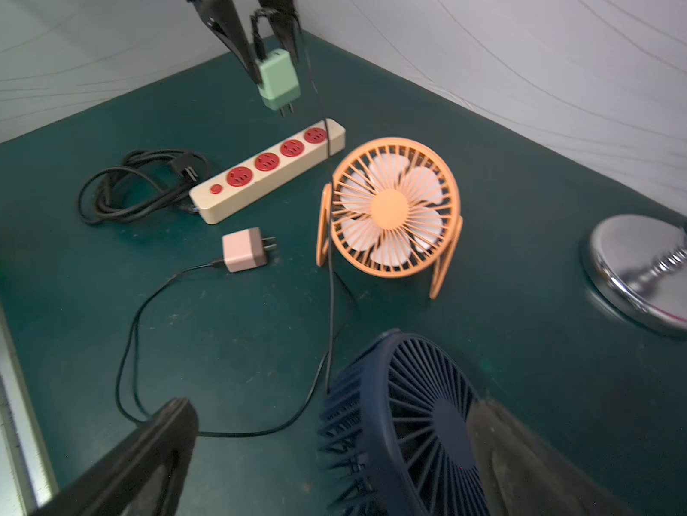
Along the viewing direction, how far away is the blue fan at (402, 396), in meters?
0.177
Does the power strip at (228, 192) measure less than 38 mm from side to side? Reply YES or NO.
NO
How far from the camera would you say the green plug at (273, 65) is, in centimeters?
30.3
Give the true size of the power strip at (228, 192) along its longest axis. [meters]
0.222
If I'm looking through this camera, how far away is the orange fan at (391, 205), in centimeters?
30.2
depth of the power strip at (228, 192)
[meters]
0.394
